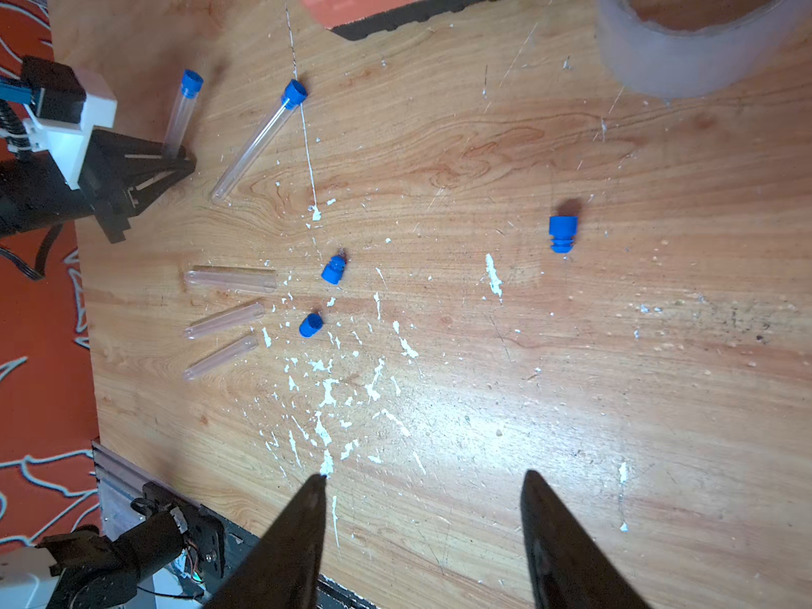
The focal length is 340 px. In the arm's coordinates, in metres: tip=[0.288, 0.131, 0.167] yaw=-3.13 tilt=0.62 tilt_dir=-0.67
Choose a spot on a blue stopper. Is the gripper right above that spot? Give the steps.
Blue stopper: at (563, 229)
Spot straight below the gripper: (539, 359)
Gap right in the image: about 0.014 m
Gap up in the image: about 0.079 m
Image right, in the arm's axes = (cos(yaw), sin(yaw)) = (cos(-3.13), sin(-3.13)) = (-1.000, -0.012)
Image up, in the arm's axes = (-sin(yaw), cos(yaw)) = (0.012, -1.000)
Move = gap right * image right + gap up * image up = 0.014 * (-1.000, -0.012) + 0.079 * (0.012, -1.000) = (-0.013, -0.079) m
Goal = tip + move = (0.288, 0.131) + (-0.013, -0.079) = (0.275, 0.052) m
Distance to move = sqrt((-0.013)^2 + (-0.079)^2) = 0.080 m
Lined up (within 0.02 m)? 0.080 >= 0.02, so no
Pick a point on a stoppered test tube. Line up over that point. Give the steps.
Stoppered test tube: at (295, 94)
Spot straight below the gripper: (539, 359)
Gap right in the image: about -0.209 m
Gap up in the image: about 0.196 m
Image right, in the arm's axes = (cos(yaw), sin(yaw)) = (cos(-3.13), sin(-3.13)) = (-1.000, -0.012)
Image up, in the arm's axes = (-sin(yaw), cos(yaw)) = (0.012, -1.000)
Move = gap right * image right + gap up * image up = -0.209 * (-1.000, -0.012) + 0.196 * (0.012, -1.000) = (0.211, -0.193) m
Goal = tip + move = (0.288, 0.131) + (0.211, -0.193) = (0.499, -0.062) m
Distance to move = sqrt(0.211^2 + (-0.193)^2) = 0.286 m
Already lined up (within 0.02 m)? 0.286 >= 0.02, so no
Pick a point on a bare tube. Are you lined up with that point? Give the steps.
Bare tube: at (244, 345)
Spot straight below the gripper: (539, 359)
Gap right in the image: about -0.315 m
Gap up in the image: about -0.026 m (measured parallel to the ground, though from here the point appears above the landing spot)
Image right, in the arm's axes = (cos(yaw), sin(yaw)) = (cos(-3.13), sin(-3.13)) = (-1.000, -0.012)
Image up, in the arm's axes = (-sin(yaw), cos(yaw)) = (0.012, -1.000)
Move = gap right * image right + gap up * image up = -0.315 * (-1.000, -0.012) + (-0.026) * (0.012, -1.000) = (0.315, 0.030) m
Goal = tip + move = (0.288, 0.131) + (0.315, 0.030) = (0.603, 0.161) m
Distance to move = sqrt(0.315^2 + 0.030^2) = 0.316 m
Lined up (within 0.02 m)? 0.316 >= 0.02, so no
